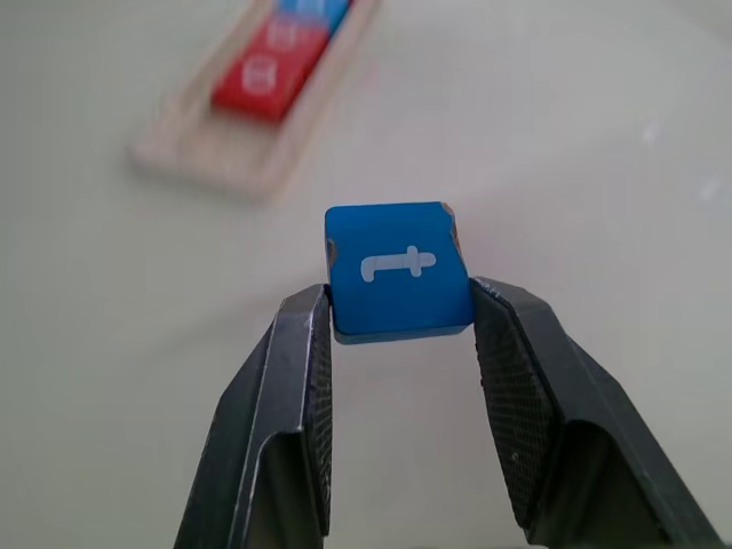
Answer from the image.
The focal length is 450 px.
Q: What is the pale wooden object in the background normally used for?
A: Holding the blocks
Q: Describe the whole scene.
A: A black two-fingered gripper is holding a blue block with a white letter on it above a pale, glossy surface. Behind it, out of focus, a light wooden tray holds red and blue blocks with white markings.
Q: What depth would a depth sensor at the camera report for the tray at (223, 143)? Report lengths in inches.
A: 7.1 in
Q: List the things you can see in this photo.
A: Gripper jaws, letter blocks, wooden tray, pale surface
